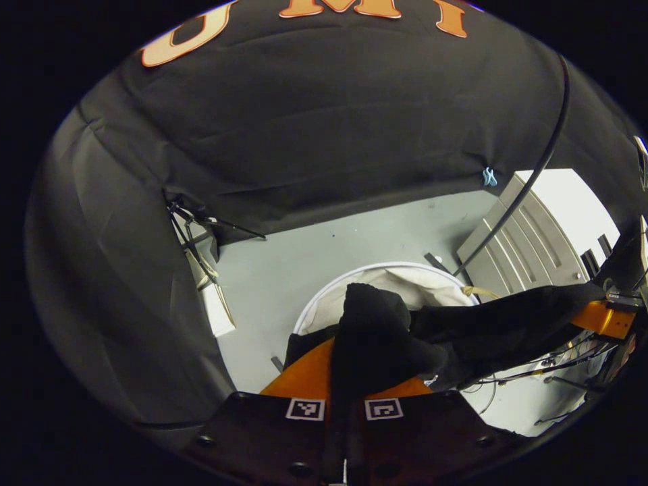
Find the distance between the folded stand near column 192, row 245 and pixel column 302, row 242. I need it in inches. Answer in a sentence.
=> The real-world distance between the folded stand near column 192, row 245 and pixel column 302, row 242 is approximately 22.1 inches.
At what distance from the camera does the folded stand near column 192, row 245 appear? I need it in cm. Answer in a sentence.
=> Along the camera's viewing axis, the folded stand near column 192, row 245 is 88.7 centimetres out.
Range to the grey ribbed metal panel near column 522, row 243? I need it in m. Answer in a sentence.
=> The camera is separated from the grey ribbed metal panel near column 522, row 243 by 0.459 metres.
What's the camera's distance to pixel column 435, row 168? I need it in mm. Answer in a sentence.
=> In camera coordinates, pixel column 435, row 168 has a depth of 960 millimetres.
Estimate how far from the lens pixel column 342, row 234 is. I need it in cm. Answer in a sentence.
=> Pixel column 342, row 234 has a depth from the camera of 109.3 centimetres.
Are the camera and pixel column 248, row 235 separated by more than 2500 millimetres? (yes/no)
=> No.
